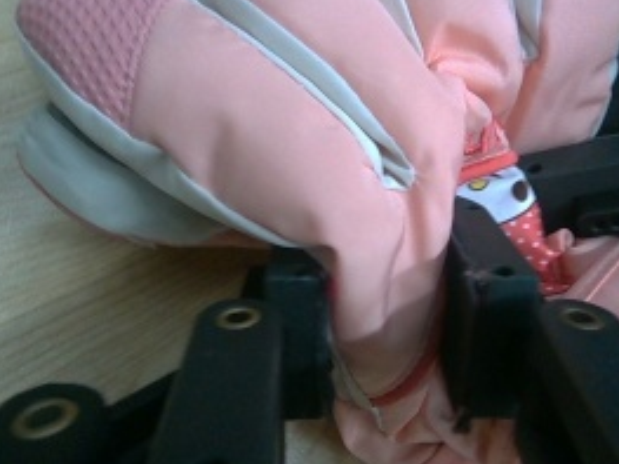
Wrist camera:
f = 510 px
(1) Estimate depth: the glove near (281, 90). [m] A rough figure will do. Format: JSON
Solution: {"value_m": 0.07}
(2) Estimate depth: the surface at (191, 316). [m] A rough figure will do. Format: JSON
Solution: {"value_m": 0.12}
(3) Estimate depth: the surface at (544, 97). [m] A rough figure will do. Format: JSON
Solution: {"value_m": 0.10}
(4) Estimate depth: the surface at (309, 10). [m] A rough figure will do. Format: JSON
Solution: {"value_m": 0.08}
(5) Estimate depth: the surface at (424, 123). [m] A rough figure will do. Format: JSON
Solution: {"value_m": 0.08}
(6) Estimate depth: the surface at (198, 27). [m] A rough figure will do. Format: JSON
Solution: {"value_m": 0.08}
